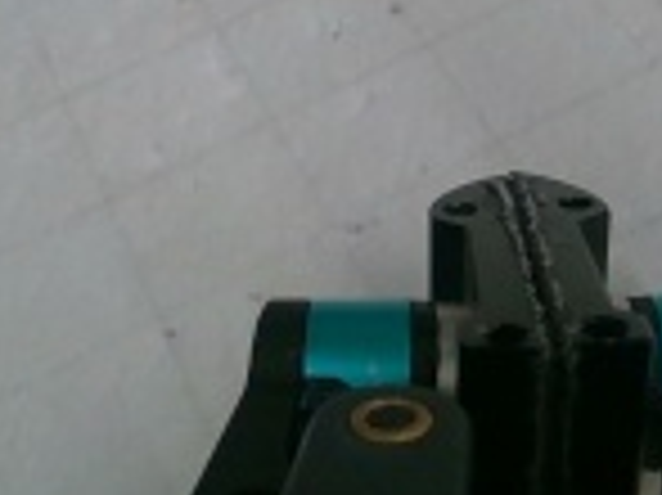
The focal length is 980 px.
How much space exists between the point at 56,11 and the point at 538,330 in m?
0.103

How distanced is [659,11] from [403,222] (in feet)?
0.154

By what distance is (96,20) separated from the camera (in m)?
0.147

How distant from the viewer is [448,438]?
2.56 inches

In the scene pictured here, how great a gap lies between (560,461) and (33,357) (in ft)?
0.228

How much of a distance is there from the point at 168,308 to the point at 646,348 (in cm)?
6.5

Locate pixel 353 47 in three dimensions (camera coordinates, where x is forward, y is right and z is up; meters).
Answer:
(0.136, 0.003, 0.028)

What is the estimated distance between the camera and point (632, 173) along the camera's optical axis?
0.385 feet

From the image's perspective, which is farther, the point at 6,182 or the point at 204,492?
the point at 6,182

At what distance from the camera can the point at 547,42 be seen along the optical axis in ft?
0.426

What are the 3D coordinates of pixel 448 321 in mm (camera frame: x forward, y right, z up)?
(81, 10, -6)

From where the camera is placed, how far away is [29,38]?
0.148 metres

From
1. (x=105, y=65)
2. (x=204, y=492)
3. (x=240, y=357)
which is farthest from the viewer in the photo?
(x=105, y=65)

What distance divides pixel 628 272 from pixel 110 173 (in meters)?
0.068

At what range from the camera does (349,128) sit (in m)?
0.129

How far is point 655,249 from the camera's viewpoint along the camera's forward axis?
0.112 m

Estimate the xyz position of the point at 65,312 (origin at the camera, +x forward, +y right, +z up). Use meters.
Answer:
(0.123, -0.032, -0.008)

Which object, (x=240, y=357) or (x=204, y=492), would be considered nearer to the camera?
(x=204, y=492)

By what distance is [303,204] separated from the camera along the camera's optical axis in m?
0.124

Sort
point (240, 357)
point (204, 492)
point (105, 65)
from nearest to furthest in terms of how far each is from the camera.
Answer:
point (204, 492) → point (240, 357) → point (105, 65)

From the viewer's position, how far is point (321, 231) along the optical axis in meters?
0.121

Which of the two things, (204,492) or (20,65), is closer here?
(204,492)

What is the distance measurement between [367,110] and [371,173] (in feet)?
0.034
